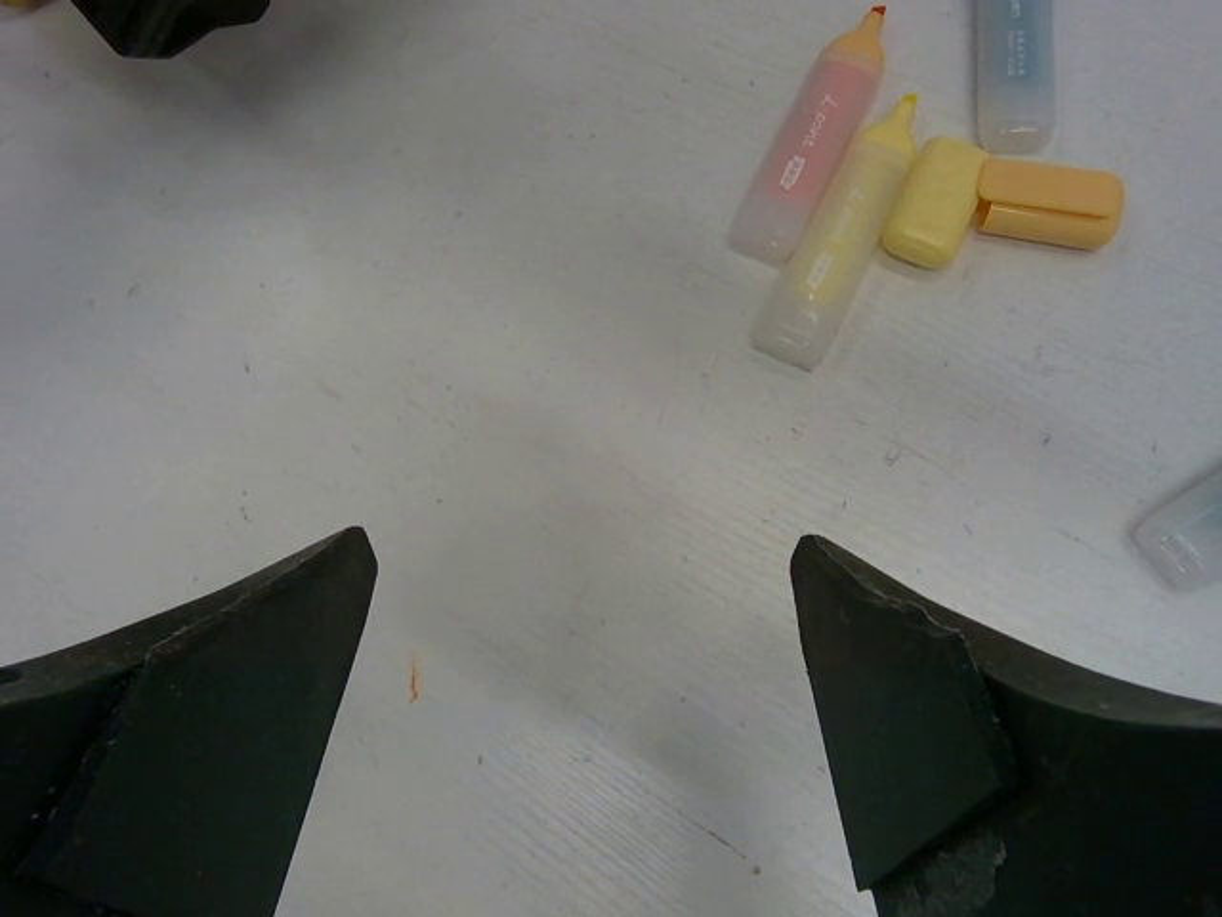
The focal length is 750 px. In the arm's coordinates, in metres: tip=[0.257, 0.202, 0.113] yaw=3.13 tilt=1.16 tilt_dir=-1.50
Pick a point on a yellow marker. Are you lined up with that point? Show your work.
Yellow marker: at (821, 277)
Going straight down, the gripper lands at: (642, 600)
Offset right in the picture ≈ 0.061 m
Offset up in the picture ≈ 0.102 m
Picture right, in the arm's axes = (cos(yaw), sin(yaw)) = (cos(3.13), sin(3.13)) = (-1.000, 0.012)
Picture up, in the arm's axes = (-sin(yaw), cos(yaw)) = (-0.012, -1.000)
Move = offset right * picture right + offset up * picture up = 0.061 * (-1.000, 0.012) + 0.102 * (-0.012, -1.000) = (-0.062, -0.101) m
Target = tip + move = (0.257, 0.202) + (-0.062, -0.101) = (0.195, 0.101) m
Distance to move = sqrt((-0.062)^2 + (-0.101)^2) = 0.119 m
Lined up (within 0.02 m)? 0.119 >= 0.02, so no
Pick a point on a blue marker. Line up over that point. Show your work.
Blue marker: at (1016, 85)
Going straight down, the gripper lands at: (642, 600)
Offset right in the picture ≈ 0.128 m
Offset up in the picture ≈ 0.166 m
Picture right, in the arm's axes = (cos(yaw), sin(yaw)) = (cos(3.13), sin(3.13)) = (-1.000, 0.012)
Picture up, in the arm's axes = (-sin(yaw), cos(yaw)) = (-0.012, -1.000)
Move = offset right * picture right + offset up * picture up = 0.128 * (-1.000, 0.012) + 0.166 * (-0.012, -1.000) = (-0.130, -0.164) m
Target = tip + move = (0.257, 0.202) + (-0.130, -0.164) = (0.127, 0.038) m
Distance to move = sqrt((-0.130)^2 + (-0.164)^2) = 0.209 m
Lined up before moving (within 0.02 m)? 0.209 >= 0.02, so no
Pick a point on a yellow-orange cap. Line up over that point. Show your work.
Yellow-orange cap: at (1037, 201)
Going straight down, the gripper lands at: (642, 600)
Offset right in the picture ≈ 0.128 m
Offset up in the picture ≈ 0.120 m
Picture right, in the arm's axes = (cos(yaw), sin(yaw)) = (cos(3.13), sin(3.13)) = (-1.000, 0.012)
Picture up, in the arm's axes = (-sin(yaw), cos(yaw)) = (-0.012, -1.000)
Move = offset right * picture right + offset up * picture up = 0.128 * (-1.000, 0.012) + 0.120 * (-0.012, -1.000) = (-0.129, -0.118) m
Target = tip + move = (0.257, 0.202) + (-0.129, -0.118) = (0.128, 0.084) m
Distance to move = sqrt((-0.129)^2 + (-0.118)^2) = 0.175 m
Lined up before moving (within 0.02 m)? 0.175 >= 0.02, so no
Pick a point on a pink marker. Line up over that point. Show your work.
Pink marker: at (829, 109)
Going straight down, the gripper lands at: (642, 600)
Offset right in the picture ≈ 0.067 m
Offset up in the picture ≈ 0.163 m
Picture right, in the arm's axes = (cos(yaw), sin(yaw)) = (cos(3.13), sin(3.13)) = (-1.000, 0.012)
Picture up, in the arm's axes = (-sin(yaw), cos(yaw)) = (-0.012, -1.000)
Move = offset right * picture right + offset up * picture up = 0.067 * (-1.000, 0.012) + 0.163 * (-0.012, -1.000) = (-0.069, -0.162) m
Target = tip + move = (0.257, 0.202) + (-0.069, -0.162) = (0.188, 0.040) m
Distance to move = sqrt((-0.069)^2 + (-0.162)^2) = 0.176 m
Lined up before moving (within 0.02 m)? 0.176 >= 0.02, so no
